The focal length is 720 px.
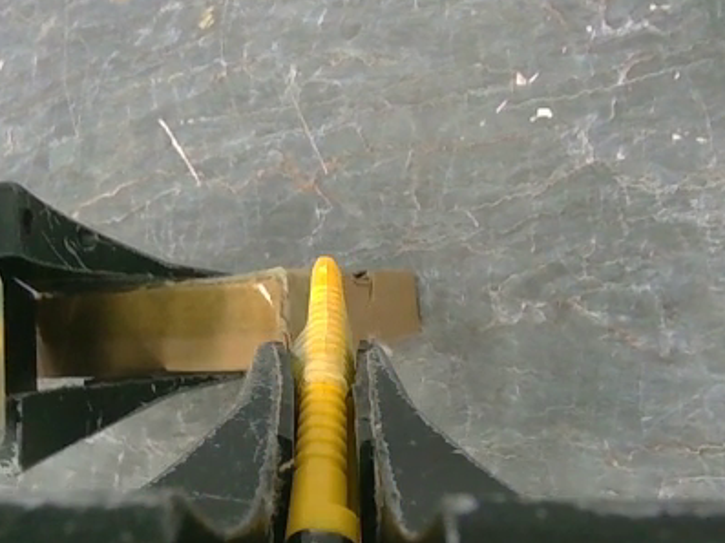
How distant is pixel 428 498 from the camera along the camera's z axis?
7.6cm

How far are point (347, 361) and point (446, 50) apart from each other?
305 millimetres

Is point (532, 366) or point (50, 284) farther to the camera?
point (532, 366)

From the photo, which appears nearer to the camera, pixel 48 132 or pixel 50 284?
pixel 50 284

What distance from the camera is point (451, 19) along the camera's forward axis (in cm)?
40.9

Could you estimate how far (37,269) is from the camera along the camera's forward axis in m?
0.213

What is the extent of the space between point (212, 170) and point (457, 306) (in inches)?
7.31

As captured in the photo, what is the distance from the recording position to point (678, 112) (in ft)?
1.113

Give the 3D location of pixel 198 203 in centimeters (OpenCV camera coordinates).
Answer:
(-10.2, -4.2, 43.9)

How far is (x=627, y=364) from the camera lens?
31.1cm

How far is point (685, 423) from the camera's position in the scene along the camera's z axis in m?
0.295

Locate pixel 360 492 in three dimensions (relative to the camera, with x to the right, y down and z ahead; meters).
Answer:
(0.000, 0.031, 0.101)

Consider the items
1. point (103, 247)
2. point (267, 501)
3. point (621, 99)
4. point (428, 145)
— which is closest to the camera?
point (267, 501)

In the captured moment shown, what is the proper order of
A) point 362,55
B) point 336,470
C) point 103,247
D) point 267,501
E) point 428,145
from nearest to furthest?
point 267,501 → point 336,470 → point 103,247 → point 428,145 → point 362,55

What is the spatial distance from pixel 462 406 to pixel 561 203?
108 mm

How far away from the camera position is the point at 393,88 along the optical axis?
1.340ft

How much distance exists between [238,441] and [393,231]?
11.39 inches

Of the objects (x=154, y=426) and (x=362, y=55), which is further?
(x=362, y=55)

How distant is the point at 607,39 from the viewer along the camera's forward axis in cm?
36.6

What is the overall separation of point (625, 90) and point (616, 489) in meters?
0.188

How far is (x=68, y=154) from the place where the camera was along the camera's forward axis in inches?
19.84

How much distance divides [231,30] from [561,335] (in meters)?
0.302

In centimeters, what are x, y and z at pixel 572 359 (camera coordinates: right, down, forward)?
(9.3, 3.9, 32.1)
